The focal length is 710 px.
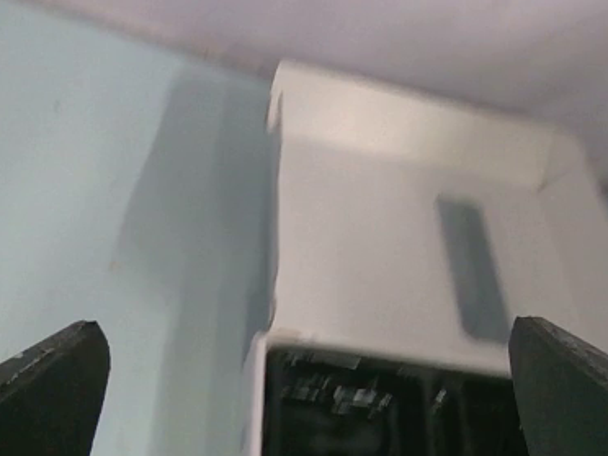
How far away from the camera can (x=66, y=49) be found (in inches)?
25.02

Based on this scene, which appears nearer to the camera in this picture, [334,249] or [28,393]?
[28,393]

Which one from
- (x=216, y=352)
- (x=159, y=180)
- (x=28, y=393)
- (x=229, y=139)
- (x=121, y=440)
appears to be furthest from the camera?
(x=229, y=139)

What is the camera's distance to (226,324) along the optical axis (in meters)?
0.519

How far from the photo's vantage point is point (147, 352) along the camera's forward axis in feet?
1.601

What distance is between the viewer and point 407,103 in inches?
24.22

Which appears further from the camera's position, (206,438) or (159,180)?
(159,180)

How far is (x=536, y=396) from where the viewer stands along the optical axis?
0.430 feet

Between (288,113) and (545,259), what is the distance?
0.813ft

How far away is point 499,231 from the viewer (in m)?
0.597

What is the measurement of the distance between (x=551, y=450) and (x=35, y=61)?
597mm

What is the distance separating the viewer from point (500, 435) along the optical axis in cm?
47.5

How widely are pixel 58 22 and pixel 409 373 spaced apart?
0.451 m

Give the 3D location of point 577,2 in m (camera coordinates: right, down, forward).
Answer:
(0.235, -0.194, 0.604)

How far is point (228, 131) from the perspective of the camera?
634 mm

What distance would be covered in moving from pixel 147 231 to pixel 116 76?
0.562 ft

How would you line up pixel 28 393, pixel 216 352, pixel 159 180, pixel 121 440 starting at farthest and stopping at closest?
pixel 159 180, pixel 216 352, pixel 121 440, pixel 28 393

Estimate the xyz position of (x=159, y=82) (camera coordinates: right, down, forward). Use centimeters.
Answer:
(-13.1, -13.2, 64.6)

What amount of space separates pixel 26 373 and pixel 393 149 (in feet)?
1.762

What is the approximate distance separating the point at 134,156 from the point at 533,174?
1.172 feet

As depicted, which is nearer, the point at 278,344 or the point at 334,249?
the point at 278,344

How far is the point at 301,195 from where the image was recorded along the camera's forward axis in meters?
0.555

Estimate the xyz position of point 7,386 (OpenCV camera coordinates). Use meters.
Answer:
(-0.044, 0.024, 0.105)
